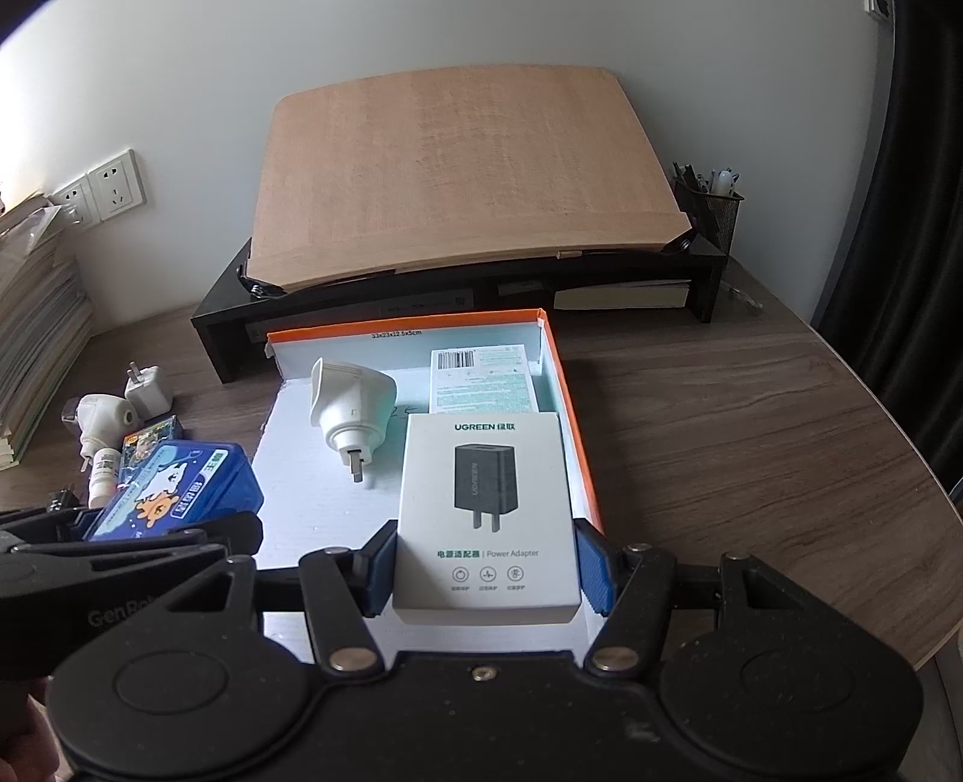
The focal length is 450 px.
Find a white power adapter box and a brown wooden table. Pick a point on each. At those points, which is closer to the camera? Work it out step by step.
White power adapter box: pixel (486, 512), depth ≈ 13.0 cm
Brown wooden table: pixel (753, 433), depth ≈ 29.8 cm
Compare the depths: 13.0 < 29.8
Closer: white power adapter box
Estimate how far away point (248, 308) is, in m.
0.327
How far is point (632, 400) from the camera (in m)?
0.330
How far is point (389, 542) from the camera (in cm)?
11.7
